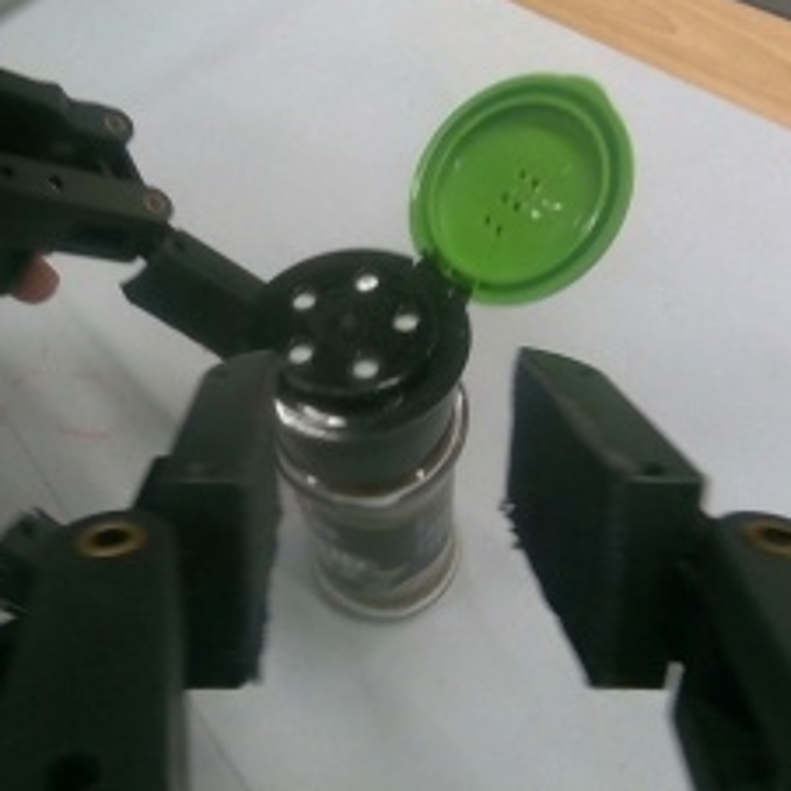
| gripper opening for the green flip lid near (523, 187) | 3cm |
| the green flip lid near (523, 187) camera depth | 13cm |
